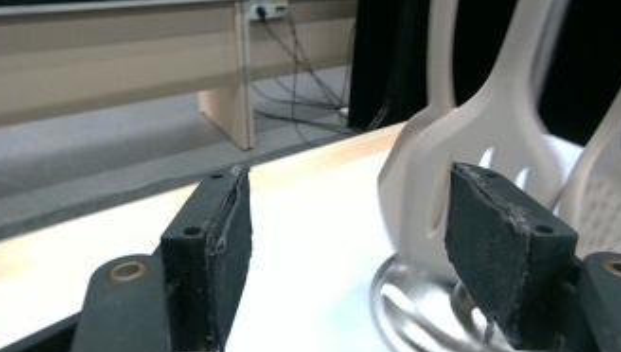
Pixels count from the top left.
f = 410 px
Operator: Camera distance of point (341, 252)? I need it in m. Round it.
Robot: Roughly 0.38 metres
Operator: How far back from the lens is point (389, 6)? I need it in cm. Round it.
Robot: Roughly 145 centimetres
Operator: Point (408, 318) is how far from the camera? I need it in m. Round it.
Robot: Roughly 0.31 metres
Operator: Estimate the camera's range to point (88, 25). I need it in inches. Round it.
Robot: Roughly 53 inches
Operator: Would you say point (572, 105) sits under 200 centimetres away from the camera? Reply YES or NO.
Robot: YES
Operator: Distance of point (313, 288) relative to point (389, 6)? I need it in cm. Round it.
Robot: Roughly 134 centimetres
